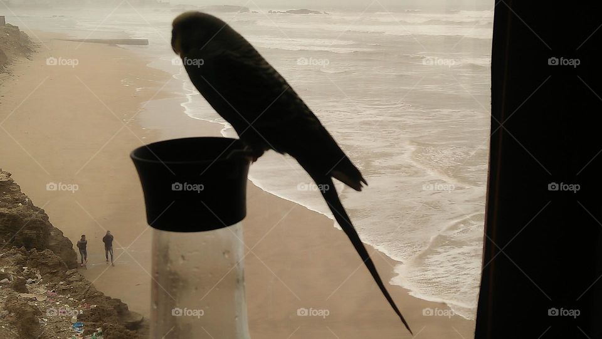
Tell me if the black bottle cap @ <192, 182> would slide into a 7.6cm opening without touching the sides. Yes.
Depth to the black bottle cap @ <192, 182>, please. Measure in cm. 26.6cm.
